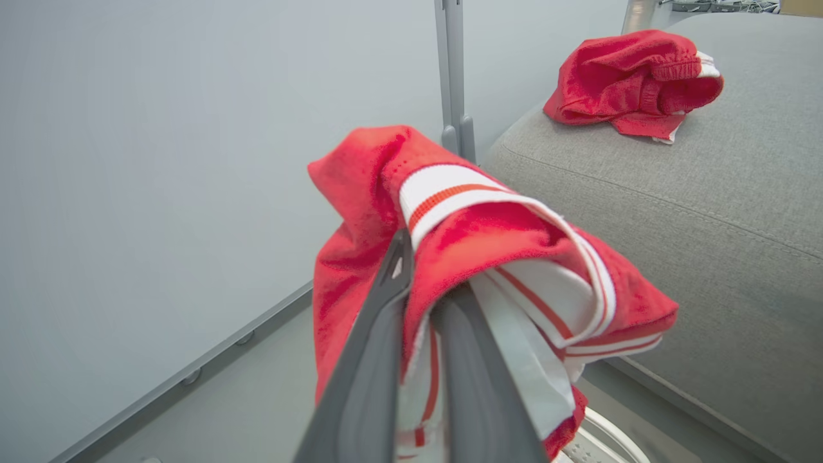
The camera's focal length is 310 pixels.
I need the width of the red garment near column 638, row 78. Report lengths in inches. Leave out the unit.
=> 4.3
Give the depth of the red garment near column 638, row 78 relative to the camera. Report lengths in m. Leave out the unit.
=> 0.334
